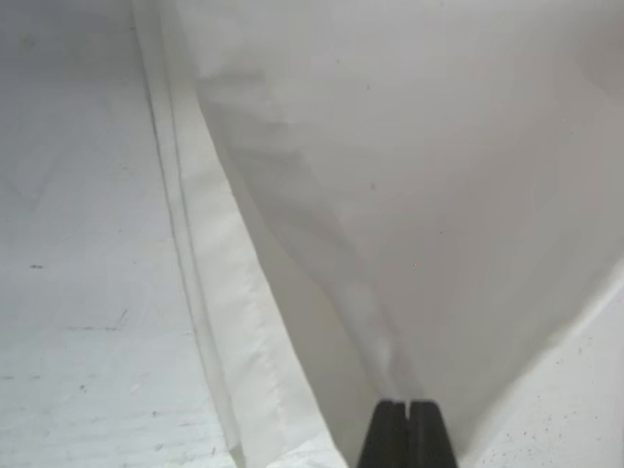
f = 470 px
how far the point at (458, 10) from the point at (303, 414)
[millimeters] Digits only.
206
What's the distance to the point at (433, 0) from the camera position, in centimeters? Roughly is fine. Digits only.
23
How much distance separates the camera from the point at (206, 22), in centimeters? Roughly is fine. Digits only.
20
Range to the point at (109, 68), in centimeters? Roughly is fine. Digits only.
19
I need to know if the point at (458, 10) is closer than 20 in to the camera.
Yes.
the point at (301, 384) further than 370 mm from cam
No.
